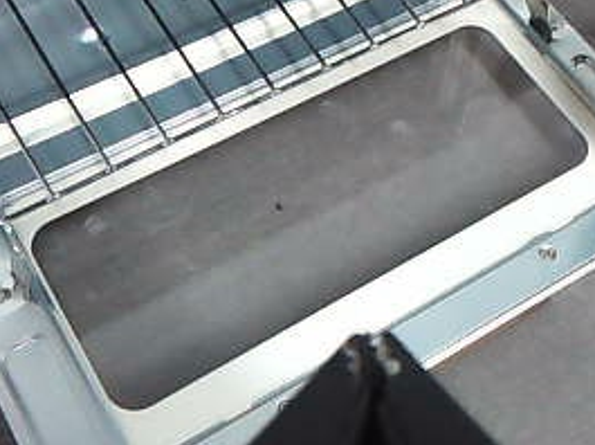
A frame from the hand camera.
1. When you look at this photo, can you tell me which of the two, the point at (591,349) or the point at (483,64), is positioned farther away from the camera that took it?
the point at (483,64)
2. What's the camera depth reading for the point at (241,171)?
478 millimetres
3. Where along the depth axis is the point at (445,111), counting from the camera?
497 millimetres
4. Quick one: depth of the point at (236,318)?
441 millimetres
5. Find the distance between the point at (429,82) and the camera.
505 millimetres
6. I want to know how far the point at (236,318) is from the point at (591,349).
152 millimetres
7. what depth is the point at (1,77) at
463 millimetres
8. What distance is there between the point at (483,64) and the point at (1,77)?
232 millimetres
